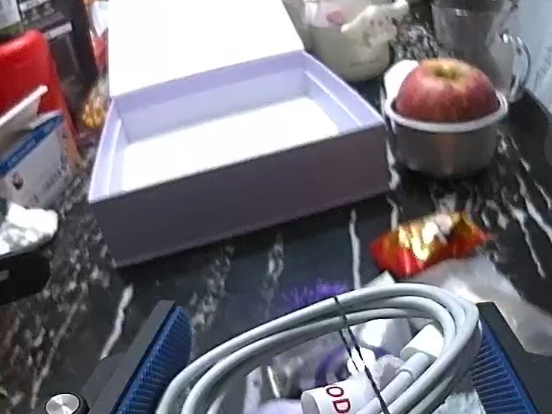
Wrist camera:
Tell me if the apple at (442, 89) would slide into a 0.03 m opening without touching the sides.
no
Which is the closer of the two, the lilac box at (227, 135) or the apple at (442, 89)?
apple
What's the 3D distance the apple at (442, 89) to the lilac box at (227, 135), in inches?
9.4
